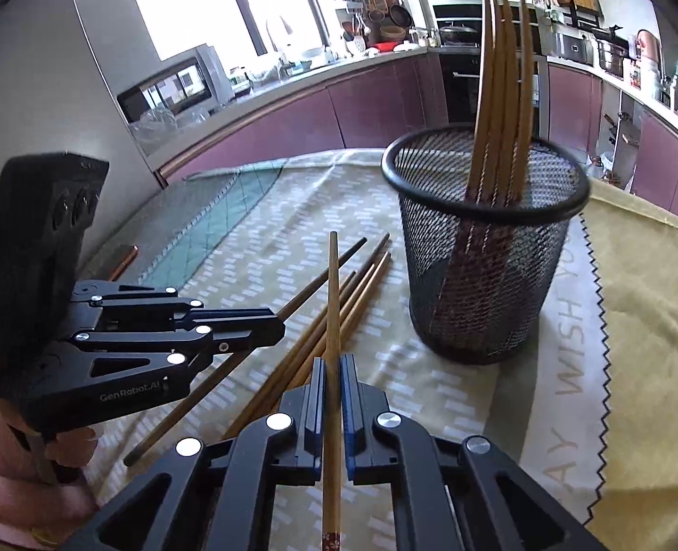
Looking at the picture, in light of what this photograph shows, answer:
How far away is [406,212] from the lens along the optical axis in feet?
0.36

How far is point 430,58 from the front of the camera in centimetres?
162.8

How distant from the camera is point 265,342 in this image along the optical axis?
0.15 m

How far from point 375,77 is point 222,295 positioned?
1.44m

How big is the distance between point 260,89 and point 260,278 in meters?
1.09

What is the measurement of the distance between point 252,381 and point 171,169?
0.63 meters

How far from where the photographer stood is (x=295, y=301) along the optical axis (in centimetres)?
19.4

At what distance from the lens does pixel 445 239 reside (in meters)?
0.10

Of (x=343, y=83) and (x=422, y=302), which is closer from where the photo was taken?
(x=422, y=302)

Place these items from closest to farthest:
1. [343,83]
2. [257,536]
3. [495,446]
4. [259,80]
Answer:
1. [257,536]
2. [495,446]
3. [343,83]
4. [259,80]

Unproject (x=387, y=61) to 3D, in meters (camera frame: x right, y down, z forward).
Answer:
(0.270, -1.179, 1.253)

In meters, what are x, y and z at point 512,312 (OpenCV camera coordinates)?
(0.076, 0.015, 0.110)

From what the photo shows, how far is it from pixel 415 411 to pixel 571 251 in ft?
0.55

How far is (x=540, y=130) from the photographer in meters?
1.56

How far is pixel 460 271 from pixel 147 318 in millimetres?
161

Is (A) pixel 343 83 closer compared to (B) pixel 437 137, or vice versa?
(B) pixel 437 137

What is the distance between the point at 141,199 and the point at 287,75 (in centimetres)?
127.8

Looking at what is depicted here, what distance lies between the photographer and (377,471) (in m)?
0.06

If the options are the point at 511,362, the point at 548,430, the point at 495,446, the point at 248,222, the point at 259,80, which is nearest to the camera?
the point at 495,446

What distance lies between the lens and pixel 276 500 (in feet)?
0.36

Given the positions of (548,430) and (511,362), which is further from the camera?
(511,362)

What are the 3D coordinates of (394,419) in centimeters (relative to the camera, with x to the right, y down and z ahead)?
(1.7, 4.2, 7.7)

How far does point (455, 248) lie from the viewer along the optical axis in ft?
0.31
